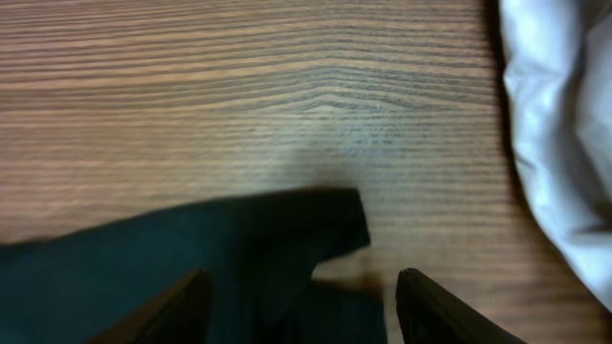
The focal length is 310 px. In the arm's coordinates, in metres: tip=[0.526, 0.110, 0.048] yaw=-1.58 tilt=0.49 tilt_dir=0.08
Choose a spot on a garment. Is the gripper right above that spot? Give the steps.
Garment: at (556, 30)
Going straight down, the gripper lands at: (308, 250)
Gap right in the picture ≈ 0.095 m
Gap up in the picture ≈ 0.091 m
Picture right, in the arm's axes = (cos(yaw), sin(yaw)) = (cos(-1.58), sin(-1.58)) = (-0.009, -1.000)
Picture up, in the arm's axes = (-sin(yaw), cos(yaw)) = (1.000, -0.009)
Move = gap right × picture right + gap up × picture up = 0.095 × (-0.009, -1.000) + 0.091 × (1.000, -0.009) = (0.090, -0.096) m
New position = tip + move = (0.526, 0.110) + (0.090, -0.096) = (0.616, 0.014) m
Length of the move = √(0.090² + (-0.096)²) = 0.132 m
Lined up (within 0.02 m)? 0.132 ≥ 0.02, so no
